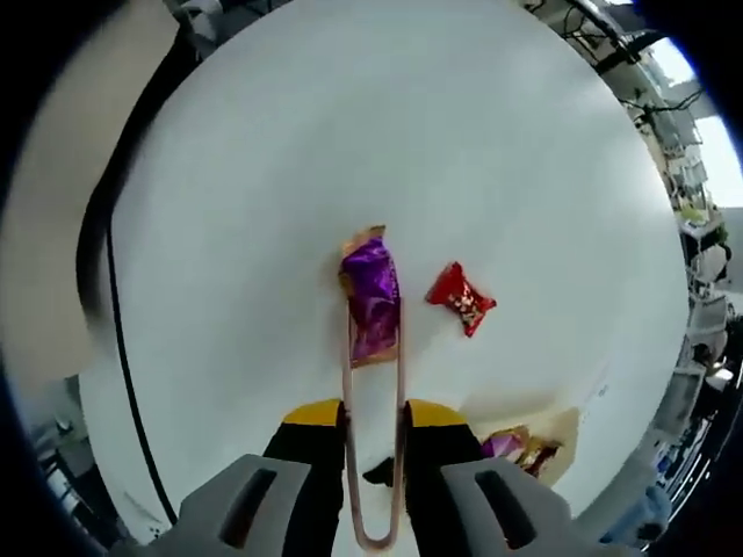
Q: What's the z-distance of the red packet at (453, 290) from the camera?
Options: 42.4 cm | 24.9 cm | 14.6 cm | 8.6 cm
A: 14.6 cm
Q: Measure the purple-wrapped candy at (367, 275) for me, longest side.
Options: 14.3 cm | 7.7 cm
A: 7.7 cm
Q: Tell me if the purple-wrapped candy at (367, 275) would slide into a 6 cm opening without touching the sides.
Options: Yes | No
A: Yes
